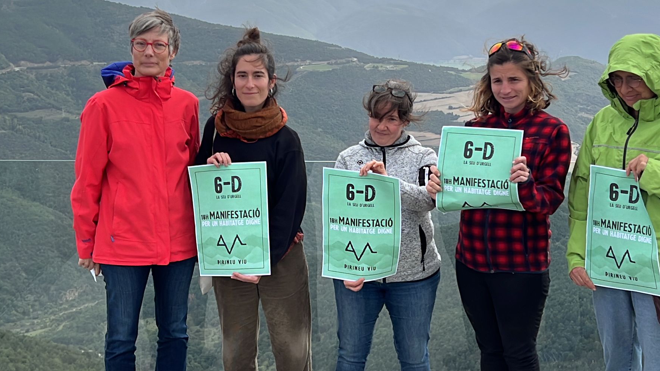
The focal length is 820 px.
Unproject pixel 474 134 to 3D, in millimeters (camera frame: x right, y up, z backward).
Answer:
(515, 185, -2918)

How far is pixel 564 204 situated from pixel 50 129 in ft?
186

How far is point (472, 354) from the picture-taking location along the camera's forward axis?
3.77 metres

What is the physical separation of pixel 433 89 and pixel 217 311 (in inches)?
2386

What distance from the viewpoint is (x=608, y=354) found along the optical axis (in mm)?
3026

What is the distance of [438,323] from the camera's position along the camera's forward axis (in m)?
3.72

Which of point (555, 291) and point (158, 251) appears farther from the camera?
point (555, 291)

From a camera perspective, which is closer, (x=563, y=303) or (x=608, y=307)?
(x=608, y=307)

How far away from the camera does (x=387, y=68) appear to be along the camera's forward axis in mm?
70965

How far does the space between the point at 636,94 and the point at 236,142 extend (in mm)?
1423

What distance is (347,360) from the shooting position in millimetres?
3258

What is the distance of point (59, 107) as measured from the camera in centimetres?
6246

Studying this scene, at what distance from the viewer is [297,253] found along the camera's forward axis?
3230 millimetres

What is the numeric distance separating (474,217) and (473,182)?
15 cm

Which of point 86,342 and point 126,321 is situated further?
point 86,342

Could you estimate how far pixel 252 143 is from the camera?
10.1 feet

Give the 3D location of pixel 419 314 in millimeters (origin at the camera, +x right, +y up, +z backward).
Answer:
(343, -492, -3150)

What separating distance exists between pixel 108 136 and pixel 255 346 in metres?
1.02

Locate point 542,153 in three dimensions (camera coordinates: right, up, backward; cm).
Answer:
(75, 11, -288)

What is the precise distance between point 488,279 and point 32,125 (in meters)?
58.0

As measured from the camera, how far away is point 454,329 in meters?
3.72
